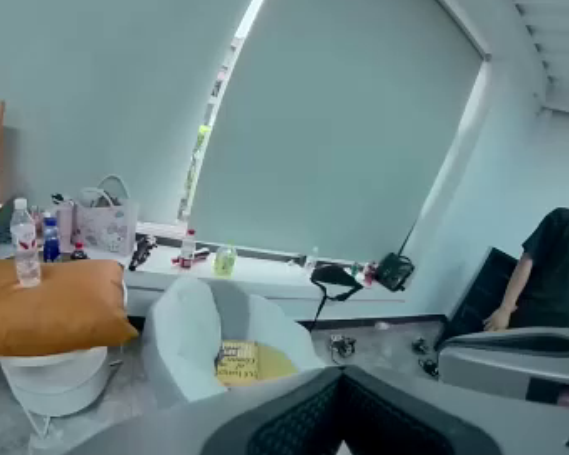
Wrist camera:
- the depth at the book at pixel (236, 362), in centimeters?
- 96.6 centimeters.
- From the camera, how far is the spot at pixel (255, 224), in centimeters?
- 147.3 centimeters.
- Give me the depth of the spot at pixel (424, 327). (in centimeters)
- 226.5 centimeters.
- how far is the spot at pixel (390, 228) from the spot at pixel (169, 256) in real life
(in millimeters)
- 1592 millimeters.
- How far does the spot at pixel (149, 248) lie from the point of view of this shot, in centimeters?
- 127.1 centimeters.
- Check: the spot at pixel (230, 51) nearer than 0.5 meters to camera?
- No.
